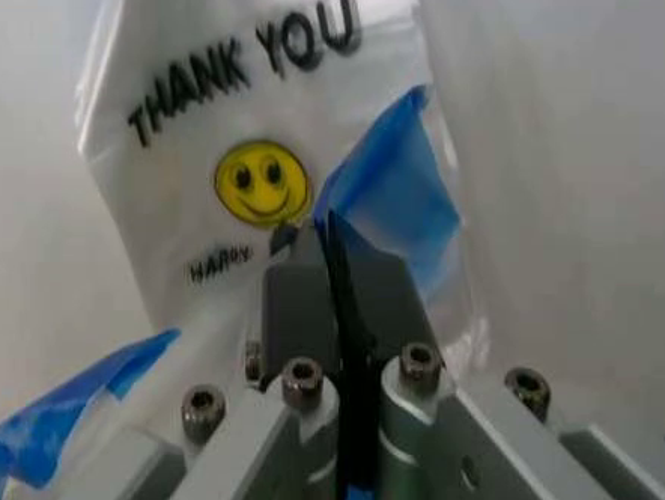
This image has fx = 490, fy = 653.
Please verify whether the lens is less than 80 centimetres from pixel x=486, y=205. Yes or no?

yes

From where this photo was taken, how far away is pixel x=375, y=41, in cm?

35.2

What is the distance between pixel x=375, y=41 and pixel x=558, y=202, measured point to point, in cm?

19.5

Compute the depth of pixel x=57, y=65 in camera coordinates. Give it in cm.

44.2

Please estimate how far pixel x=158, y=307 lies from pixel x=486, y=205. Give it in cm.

31.8

